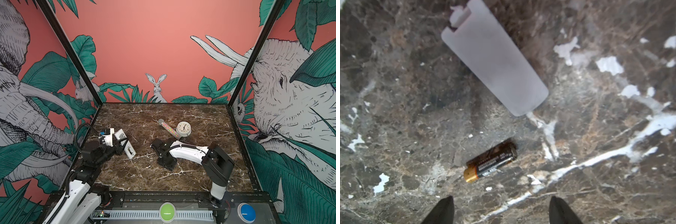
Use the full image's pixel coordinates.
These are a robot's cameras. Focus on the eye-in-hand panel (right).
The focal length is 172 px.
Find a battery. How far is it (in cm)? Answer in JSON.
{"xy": [490, 161], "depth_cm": 12.0}
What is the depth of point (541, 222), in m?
0.160
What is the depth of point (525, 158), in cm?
12.6
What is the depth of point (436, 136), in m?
0.122
